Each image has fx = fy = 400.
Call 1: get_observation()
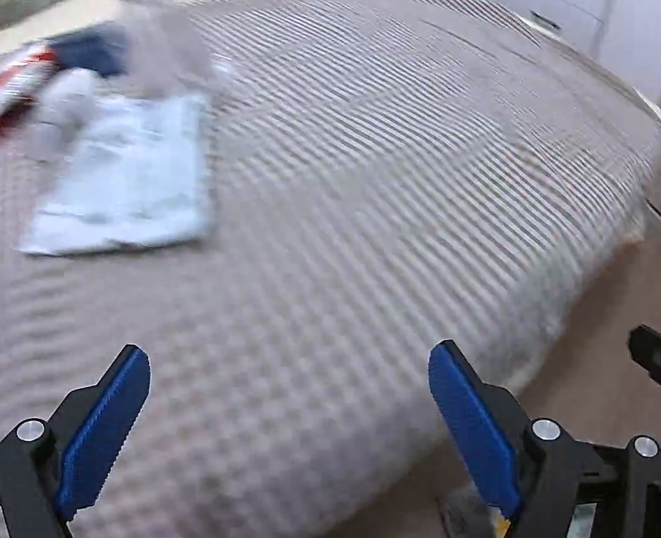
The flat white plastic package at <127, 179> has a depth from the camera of two hundred fifty-one millimetres.
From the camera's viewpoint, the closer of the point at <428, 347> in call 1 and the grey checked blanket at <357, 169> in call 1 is the point at <428, 347> in call 1.
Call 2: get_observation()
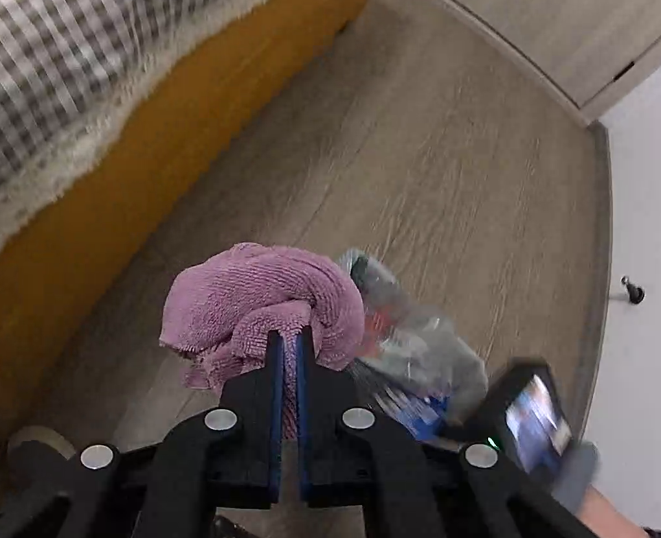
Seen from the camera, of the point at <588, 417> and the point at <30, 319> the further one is the point at <588, 417>.
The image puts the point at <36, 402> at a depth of four hundred sixteen millimetres.
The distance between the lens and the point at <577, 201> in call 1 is three hundred thirty millimetres.
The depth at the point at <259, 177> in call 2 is six hundred forty-seven millimetres.
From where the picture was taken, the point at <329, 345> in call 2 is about one hundred forty millimetres away.
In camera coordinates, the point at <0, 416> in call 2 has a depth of three hundred two millimetres.
